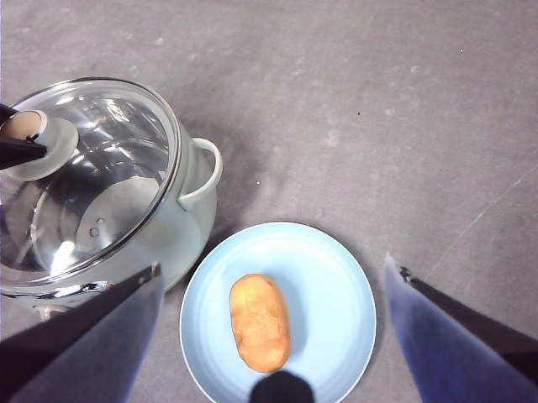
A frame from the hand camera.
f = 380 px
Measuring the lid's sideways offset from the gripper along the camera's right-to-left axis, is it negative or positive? Positive.
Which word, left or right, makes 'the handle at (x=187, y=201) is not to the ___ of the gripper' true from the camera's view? Right.
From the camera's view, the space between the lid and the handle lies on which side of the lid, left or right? Right.
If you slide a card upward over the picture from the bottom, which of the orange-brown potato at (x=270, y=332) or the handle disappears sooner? The orange-brown potato.
